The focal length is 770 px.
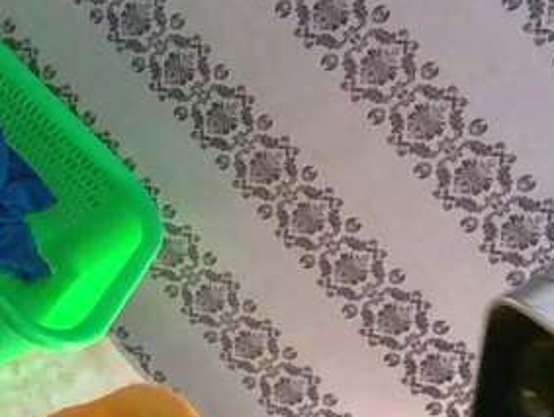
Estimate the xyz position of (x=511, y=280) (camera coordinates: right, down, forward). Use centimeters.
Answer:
(19.5, 6.1, 66.2)

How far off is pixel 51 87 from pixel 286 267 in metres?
0.29

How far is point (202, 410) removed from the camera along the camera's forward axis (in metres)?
0.79

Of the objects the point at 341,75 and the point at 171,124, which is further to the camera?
the point at 171,124

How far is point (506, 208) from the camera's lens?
0.65 metres

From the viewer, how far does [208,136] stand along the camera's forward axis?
2.326ft

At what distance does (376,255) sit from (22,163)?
0.34m

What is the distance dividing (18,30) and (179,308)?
0.31 metres

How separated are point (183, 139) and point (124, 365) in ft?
0.71

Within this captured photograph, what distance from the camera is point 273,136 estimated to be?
69.1 centimetres

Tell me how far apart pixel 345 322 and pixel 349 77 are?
0.22 meters

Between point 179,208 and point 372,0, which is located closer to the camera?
point 372,0

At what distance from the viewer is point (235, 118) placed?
2.284 feet

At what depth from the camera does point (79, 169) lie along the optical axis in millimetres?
725

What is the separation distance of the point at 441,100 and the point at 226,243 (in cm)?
23.5

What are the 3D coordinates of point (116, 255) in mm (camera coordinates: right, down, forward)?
(-149, 44, 703)

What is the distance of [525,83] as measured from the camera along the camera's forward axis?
2.027ft

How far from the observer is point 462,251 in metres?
0.67

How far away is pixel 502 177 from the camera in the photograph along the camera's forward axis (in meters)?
0.64

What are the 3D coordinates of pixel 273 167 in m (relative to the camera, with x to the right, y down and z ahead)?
(-0.005, -0.036, 0.698)

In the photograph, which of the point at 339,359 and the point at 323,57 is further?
the point at 339,359
